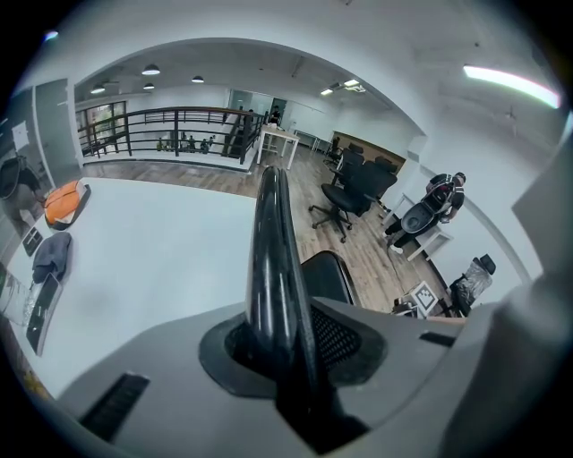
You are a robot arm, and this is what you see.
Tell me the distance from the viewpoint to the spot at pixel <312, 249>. 56.0 inches from the camera.
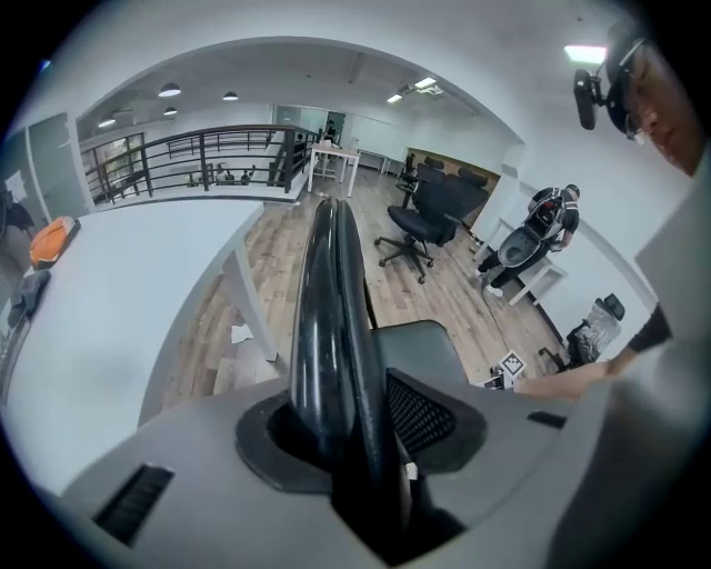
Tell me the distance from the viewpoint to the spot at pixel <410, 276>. 62.4 inches from the camera.
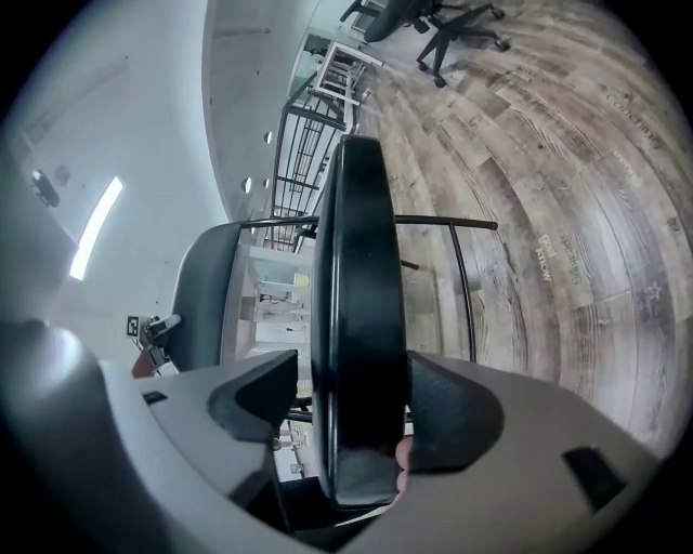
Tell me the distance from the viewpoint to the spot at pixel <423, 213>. 26.7 inches from the camera.
